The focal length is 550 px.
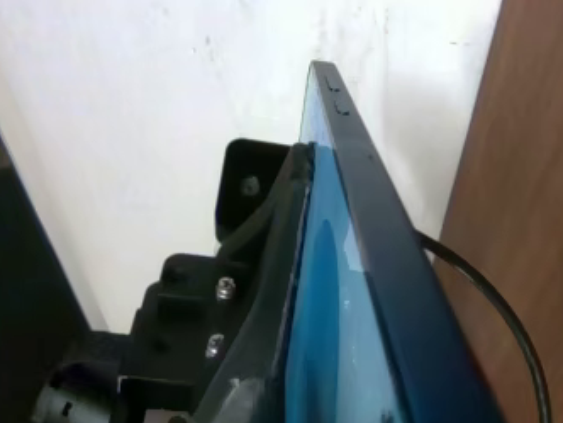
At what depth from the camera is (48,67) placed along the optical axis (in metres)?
0.377

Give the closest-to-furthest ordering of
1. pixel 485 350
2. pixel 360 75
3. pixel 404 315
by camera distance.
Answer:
pixel 404 315 < pixel 360 75 < pixel 485 350

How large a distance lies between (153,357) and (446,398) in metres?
0.139

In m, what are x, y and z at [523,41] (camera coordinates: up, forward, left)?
(0.128, 0.399, -0.183)

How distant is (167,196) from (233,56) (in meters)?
0.139

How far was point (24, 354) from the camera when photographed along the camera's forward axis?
1.119 meters

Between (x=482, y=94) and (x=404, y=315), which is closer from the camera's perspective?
(x=404, y=315)

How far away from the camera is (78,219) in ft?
1.557

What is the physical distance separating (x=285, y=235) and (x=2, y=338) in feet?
3.851

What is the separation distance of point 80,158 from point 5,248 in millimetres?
964

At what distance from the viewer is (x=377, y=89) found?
0.446m

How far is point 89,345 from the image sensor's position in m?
0.265

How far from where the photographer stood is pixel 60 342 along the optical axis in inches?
44.51

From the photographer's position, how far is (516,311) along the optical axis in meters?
0.476

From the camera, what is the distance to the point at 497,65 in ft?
1.432

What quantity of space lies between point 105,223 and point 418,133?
284mm

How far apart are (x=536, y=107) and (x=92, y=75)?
1.054 feet

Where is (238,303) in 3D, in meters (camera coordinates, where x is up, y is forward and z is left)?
(-0.029, 0.179, 0.013)

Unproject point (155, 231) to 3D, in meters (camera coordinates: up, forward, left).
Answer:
(-0.018, 0.501, 0.110)

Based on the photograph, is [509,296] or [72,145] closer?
[72,145]

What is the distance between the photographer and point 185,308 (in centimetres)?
19.2

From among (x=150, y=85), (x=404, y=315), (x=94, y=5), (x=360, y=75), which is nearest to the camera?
(x=404, y=315)

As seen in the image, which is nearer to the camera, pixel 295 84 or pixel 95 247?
pixel 295 84
